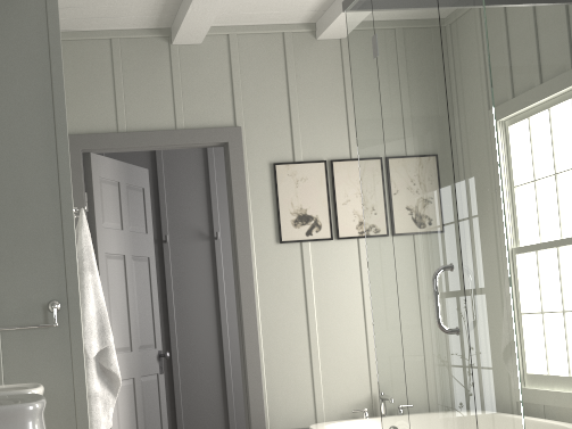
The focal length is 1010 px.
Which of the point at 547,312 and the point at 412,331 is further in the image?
the point at 412,331

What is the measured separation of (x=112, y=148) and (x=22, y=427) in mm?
2969

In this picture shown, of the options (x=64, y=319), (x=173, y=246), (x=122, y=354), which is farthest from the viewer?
(x=173, y=246)

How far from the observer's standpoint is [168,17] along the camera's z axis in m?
5.56

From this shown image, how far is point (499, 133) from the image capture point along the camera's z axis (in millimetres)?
2983

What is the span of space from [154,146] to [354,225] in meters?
1.24

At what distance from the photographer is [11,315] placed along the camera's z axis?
436 cm

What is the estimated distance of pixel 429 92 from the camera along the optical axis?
3.43 metres

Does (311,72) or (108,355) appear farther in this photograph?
(311,72)

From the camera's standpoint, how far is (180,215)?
22.9ft

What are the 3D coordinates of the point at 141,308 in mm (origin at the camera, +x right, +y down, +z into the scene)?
(-875, 572, 6027)

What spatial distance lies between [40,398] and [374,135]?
5.56 ft

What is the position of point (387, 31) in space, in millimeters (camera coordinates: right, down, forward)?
(363, -663, 3771)

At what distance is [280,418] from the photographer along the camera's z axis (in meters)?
5.64

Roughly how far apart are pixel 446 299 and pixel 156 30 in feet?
9.76

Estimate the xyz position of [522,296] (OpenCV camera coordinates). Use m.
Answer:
(0.67, 0.24, 2.94)

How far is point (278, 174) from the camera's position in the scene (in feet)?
19.0

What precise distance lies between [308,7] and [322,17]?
7.5 inches

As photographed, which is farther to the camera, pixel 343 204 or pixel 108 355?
pixel 343 204

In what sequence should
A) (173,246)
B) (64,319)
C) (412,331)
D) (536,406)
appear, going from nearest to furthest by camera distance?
1. (536,406)
2. (412,331)
3. (64,319)
4. (173,246)

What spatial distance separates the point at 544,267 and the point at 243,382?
296 centimetres

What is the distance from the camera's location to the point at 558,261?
9.78ft

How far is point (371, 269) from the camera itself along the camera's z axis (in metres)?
4.07
